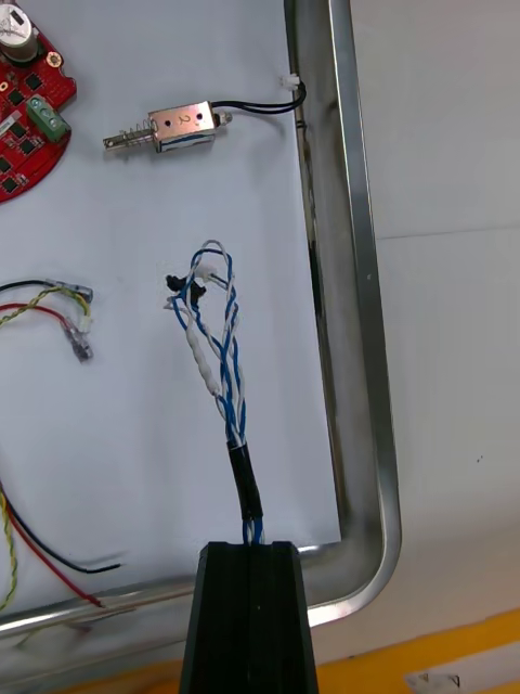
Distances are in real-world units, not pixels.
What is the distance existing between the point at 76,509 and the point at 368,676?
7.28 inches

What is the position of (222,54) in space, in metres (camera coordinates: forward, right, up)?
(0.211, -0.014, 0.145)

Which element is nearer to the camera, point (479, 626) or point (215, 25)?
point (215, 25)

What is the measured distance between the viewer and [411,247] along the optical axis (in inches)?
9.56

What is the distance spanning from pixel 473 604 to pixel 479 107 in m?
0.304

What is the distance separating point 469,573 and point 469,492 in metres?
0.052

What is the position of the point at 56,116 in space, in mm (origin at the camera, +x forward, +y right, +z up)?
(188, -86, 102)

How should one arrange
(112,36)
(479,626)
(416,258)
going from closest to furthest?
(112,36) < (416,258) < (479,626)

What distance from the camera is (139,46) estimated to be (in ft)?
0.667

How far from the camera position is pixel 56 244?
0.203 meters

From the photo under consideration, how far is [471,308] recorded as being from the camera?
0.833ft

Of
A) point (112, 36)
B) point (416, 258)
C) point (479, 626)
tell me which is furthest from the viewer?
point (479, 626)

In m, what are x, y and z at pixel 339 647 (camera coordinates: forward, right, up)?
(0.252, 0.053, -0.180)

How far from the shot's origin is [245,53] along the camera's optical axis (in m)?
0.213

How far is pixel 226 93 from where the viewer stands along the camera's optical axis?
21.3cm

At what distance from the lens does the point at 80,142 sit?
202 millimetres

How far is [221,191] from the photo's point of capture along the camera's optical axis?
216mm

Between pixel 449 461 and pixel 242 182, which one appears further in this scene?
pixel 449 461

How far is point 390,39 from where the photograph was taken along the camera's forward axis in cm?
23.1

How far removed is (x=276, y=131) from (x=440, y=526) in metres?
0.248

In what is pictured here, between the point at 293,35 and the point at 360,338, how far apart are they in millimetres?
157

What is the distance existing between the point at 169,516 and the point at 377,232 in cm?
19.1

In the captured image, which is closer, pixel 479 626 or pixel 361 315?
pixel 361 315
